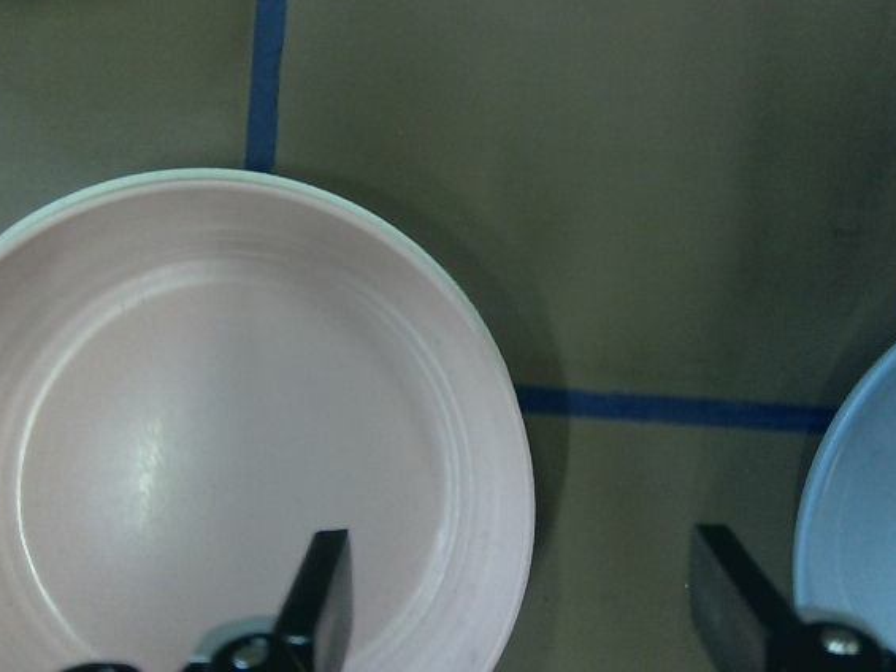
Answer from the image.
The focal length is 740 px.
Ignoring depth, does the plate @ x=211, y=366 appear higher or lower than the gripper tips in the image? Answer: higher
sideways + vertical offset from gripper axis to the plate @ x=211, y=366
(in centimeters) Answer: 9.9 cm to the left, 2.2 cm up
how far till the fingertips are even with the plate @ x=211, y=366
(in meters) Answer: approximately 0.094 m
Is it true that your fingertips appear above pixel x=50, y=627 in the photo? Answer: yes
